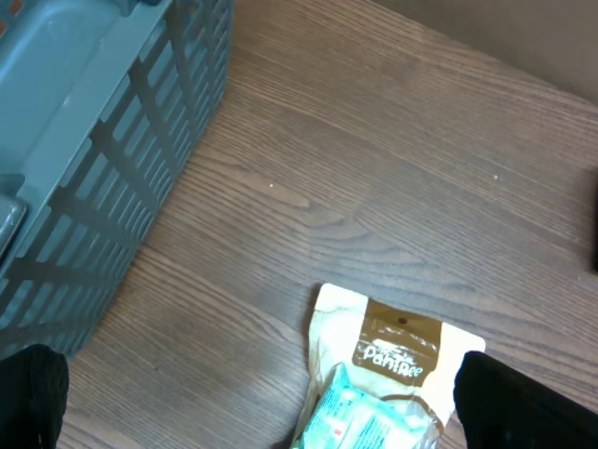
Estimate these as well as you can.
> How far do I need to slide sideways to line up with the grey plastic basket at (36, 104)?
Roughly 23.3 centimeters to the left for the grey plastic basket at (36, 104).
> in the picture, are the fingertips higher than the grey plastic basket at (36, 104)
No.
